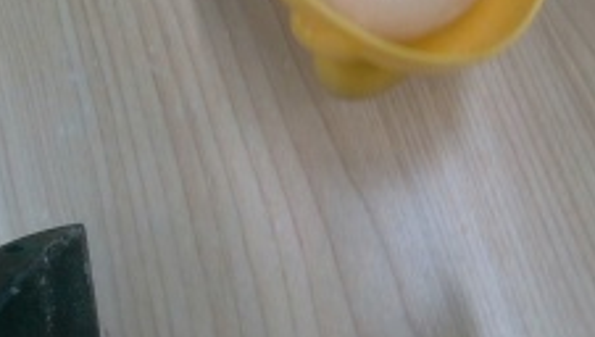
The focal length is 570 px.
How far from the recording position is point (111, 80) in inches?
7.31

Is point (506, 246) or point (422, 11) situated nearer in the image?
point (422, 11)

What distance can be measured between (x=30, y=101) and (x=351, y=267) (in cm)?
11.2

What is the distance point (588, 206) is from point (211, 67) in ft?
0.406

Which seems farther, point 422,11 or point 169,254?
point 169,254

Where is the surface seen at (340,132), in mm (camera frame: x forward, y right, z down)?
(178, 14, -11)

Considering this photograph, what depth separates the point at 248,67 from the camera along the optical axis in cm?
18.5

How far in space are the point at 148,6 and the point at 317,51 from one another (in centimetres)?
7.4

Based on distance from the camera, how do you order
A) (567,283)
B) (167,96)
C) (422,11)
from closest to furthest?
(422,11)
(567,283)
(167,96)

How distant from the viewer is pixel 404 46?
14.2cm

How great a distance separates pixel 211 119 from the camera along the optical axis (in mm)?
181

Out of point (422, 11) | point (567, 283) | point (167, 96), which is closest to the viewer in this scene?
point (422, 11)

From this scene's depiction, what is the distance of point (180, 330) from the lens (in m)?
0.163

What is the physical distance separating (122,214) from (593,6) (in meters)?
0.165

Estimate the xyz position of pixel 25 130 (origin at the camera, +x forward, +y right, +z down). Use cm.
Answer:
(18.2, -8.4, -1.1)

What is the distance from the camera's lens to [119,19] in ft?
0.628

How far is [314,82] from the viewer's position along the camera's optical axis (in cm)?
18.2

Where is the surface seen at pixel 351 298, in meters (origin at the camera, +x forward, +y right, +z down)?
(0.163, 0.016, 0.038)

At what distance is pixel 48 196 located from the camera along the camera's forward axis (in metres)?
0.176

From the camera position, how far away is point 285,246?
6.63 inches

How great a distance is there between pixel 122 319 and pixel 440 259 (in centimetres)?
9.4

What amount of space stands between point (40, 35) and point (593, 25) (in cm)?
17.9

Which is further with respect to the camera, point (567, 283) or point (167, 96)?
point (167, 96)
